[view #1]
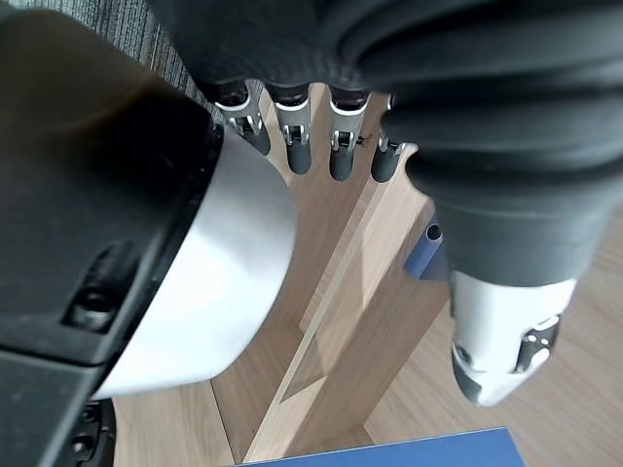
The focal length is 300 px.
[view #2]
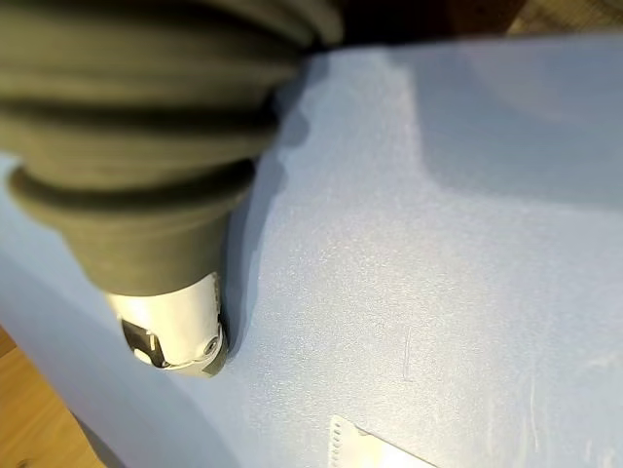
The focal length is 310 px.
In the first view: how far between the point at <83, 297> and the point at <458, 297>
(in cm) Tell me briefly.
~7.8 cm
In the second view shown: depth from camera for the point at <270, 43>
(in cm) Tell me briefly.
About 5.0 cm.
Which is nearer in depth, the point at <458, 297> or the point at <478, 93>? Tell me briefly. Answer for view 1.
The point at <478, 93> is in front.
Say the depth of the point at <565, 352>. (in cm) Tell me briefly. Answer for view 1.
The point at <565, 352> sits about 47.5 cm away.
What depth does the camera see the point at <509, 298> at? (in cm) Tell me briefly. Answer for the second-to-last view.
The depth is 6.1 cm.
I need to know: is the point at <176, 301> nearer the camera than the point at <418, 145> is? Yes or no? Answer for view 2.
No
